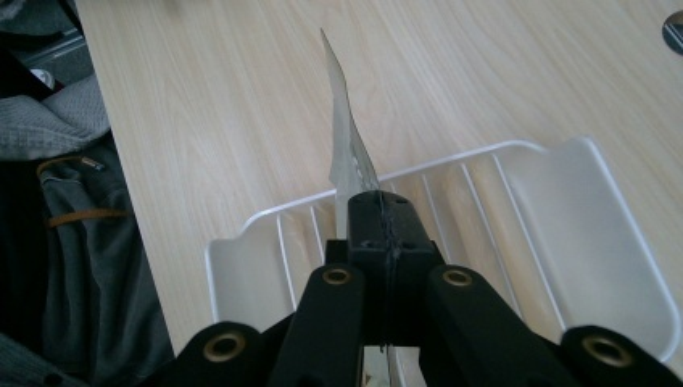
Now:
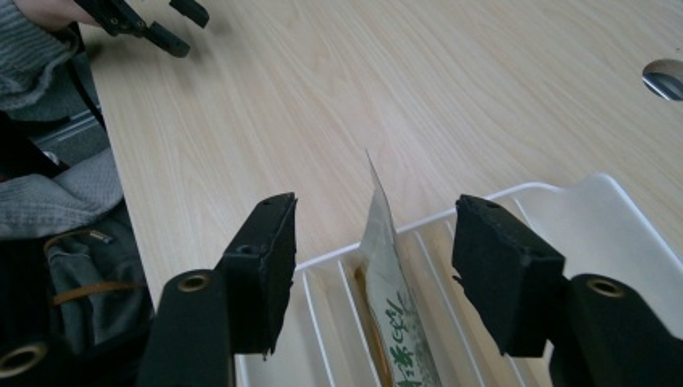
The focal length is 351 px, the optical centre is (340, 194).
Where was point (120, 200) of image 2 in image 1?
[109, 128]
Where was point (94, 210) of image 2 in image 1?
[84, 136]
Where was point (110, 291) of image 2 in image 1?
[102, 217]
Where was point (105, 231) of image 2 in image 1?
[97, 158]
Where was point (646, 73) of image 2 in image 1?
[670, 24]
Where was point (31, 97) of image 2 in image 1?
[8, 12]
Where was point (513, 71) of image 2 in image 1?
[522, 14]
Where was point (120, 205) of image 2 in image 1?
[109, 133]
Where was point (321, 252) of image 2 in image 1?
[299, 196]
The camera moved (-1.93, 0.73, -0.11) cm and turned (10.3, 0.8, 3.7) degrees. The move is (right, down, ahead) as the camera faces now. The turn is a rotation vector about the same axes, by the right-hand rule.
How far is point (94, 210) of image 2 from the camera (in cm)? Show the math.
Match in image 1: (84, 136)
Lens distortion: small
Corrected for the turn = (84, 136) rotated by (-10.3, -0.8, -3.7) degrees = (78, 216)
Disparity in x = 78 - 94 = -16 px
Pixels from centre = 78 - 340 = -262 px
Depth = (focal length * move right - pixels from centre * move ahead) / disparity = (351 * (-1.93) - (-262) * (-0.11)) / (-16) = (-677.43 - 28.82) / (-16) = -706.25 / (-16) = 44.1 cm
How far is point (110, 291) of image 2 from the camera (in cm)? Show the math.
Match in image 1: (102, 217)
Lens distortion: small
Corrected for the turn = (102, 217) rotated by (-10.3, -0.8, -3.7) degrees = (91, 299)
Disparity in x = 91 - 110 = -19 px
Pixels from centre = 91 - 340 = -249 px
Depth = (focal length * move right - pixels from centre * move ahead) / disparity = (351 * (-1.93) - (-249) * (-0.11)) / (-19) = (-677.43 - 27.39) / (-19) = -704.82 / (-19) = 37.1 cm
